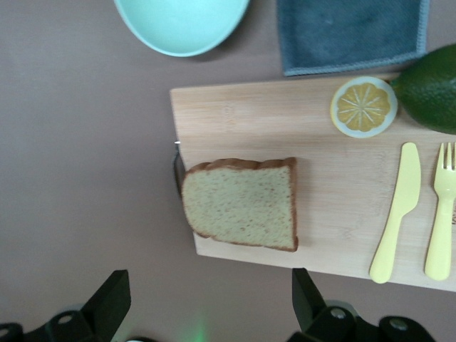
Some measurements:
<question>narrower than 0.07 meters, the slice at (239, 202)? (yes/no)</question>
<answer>no</answer>
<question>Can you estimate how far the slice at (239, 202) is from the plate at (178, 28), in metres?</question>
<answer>0.200</answer>
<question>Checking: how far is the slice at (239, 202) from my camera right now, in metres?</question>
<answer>0.329</answer>
